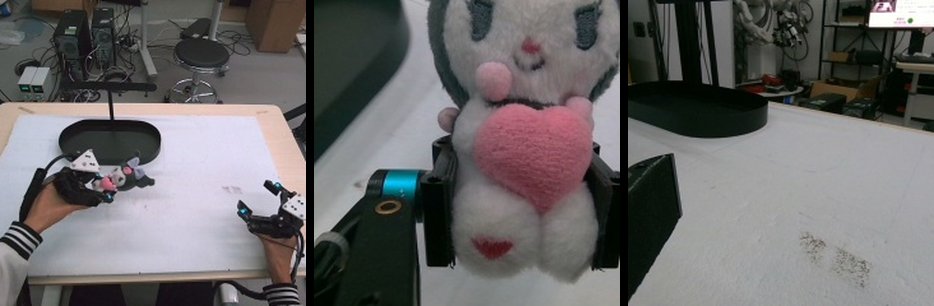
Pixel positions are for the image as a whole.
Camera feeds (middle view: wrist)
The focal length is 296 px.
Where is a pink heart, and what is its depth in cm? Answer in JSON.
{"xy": [535, 153], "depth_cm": 5.6}
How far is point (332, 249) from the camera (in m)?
0.063
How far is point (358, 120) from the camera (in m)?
0.219
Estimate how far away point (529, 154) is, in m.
0.057
